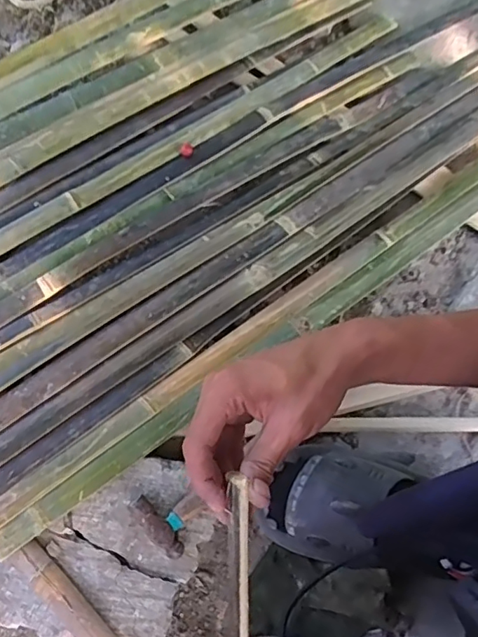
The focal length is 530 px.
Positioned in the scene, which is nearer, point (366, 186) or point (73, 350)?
point (73, 350)

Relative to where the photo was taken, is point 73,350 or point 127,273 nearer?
point 73,350

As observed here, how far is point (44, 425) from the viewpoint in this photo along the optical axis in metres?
0.563

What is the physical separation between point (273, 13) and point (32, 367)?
643mm

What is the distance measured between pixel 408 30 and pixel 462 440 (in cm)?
62.0

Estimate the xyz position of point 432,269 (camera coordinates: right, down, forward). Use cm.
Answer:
(25.5, -5.1, 82.3)

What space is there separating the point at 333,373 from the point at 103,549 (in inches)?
13.63

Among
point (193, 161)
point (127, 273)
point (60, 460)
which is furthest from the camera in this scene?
point (193, 161)

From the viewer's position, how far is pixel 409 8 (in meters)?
0.985

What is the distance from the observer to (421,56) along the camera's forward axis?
93.8 cm

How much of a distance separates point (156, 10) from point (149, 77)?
144 millimetres

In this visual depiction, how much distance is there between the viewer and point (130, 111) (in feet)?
2.569

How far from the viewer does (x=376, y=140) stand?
2.759ft

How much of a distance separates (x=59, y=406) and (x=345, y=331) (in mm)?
343

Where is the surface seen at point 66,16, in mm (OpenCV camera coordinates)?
(-272, -441, 899)

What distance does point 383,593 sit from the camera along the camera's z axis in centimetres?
57.3

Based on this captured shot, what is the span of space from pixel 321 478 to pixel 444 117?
542 mm

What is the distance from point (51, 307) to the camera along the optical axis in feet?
2.072

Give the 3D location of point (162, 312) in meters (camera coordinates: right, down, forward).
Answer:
(-0.093, -0.002, 0.645)

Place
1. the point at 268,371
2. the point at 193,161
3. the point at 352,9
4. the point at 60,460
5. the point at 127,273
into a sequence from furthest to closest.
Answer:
the point at 352,9 > the point at 193,161 > the point at 127,273 > the point at 60,460 > the point at 268,371

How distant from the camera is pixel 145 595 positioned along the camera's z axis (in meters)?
0.526

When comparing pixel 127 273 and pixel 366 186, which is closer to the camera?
pixel 127 273

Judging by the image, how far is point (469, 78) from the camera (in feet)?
3.039
